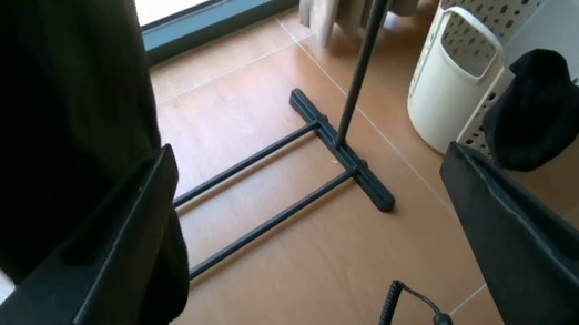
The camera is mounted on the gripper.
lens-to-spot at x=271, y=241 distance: 80.6 cm
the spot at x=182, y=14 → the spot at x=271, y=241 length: 75.2 cm
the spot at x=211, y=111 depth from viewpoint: 98.8 cm
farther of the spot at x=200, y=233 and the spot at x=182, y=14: The spot at x=182, y=14
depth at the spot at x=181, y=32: 106.4 cm
